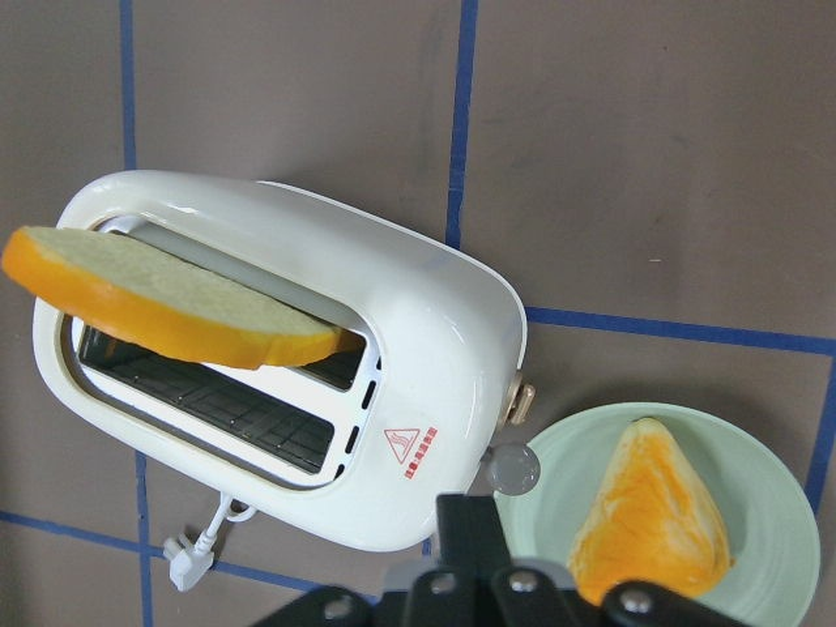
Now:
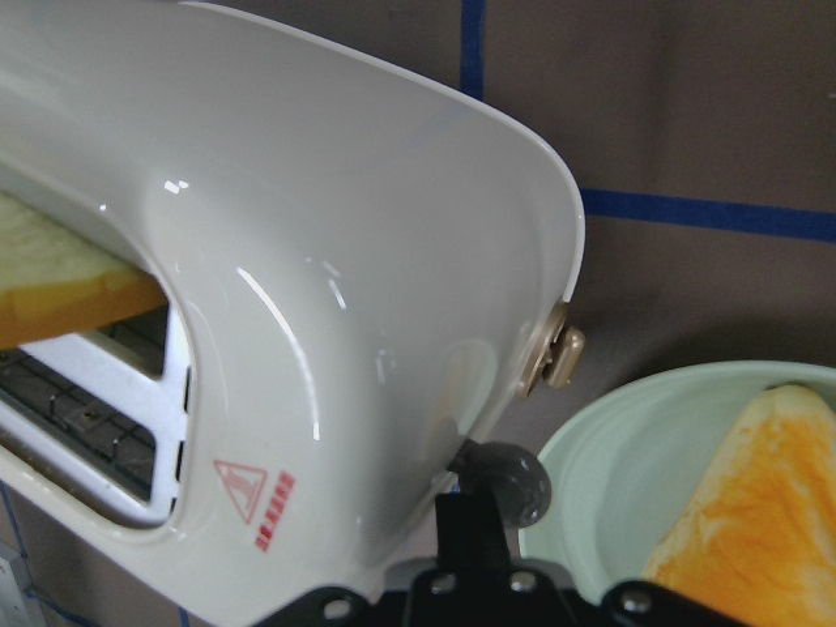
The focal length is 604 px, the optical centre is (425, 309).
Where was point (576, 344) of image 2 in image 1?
[530, 394]
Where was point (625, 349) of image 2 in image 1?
[549, 404]
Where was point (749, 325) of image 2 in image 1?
[619, 385]
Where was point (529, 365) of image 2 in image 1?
[506, 408]
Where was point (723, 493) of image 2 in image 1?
[615, 484]
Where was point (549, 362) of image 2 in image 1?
[513, 407]
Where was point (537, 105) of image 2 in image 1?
[494, 256]
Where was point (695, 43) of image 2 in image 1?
[582, 229]
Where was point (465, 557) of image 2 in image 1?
on the gripper
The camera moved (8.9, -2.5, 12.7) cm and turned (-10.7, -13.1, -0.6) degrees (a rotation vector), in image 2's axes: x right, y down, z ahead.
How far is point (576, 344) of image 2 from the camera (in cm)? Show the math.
Match in image 1: (530, 394)
Lens distortion: small
Corrected for the turn = (530, 394) rotated by (10.7, 13.1, 0.6) degrees = (679, 284)
Parallax in x = 679 - 576 = 103 px
Pixels from centre = 679 - 425 = 254 px
Depth = (focal length * move right - pixels from centre * move ahead) / parallax = (604 * 8.9 - 254 * 12.7) / 103 = (5375.6 - 3225.8) / 103 = 2149.8 / 103 = 20.9 cm
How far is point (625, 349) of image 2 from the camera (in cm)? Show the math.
Match in image 1: (549, 404)
Lens distortion: small
Corrected for the turn = (549, 404) rotated by (10.7, 13.1, 0.6) degrees = (700, 295)
Parallax in x = 700 - 625 = 75 px
Pixels from centre = 700 - 425 = 275 px
Depth = (focal length * move right - pixels from centre * move ahead) / parallax = (604 * 8.9 - 275 * 12.7) / 75 = (5375.6 - 3492.5) / 75 = 1883.1 / 75 = 25.1 cm
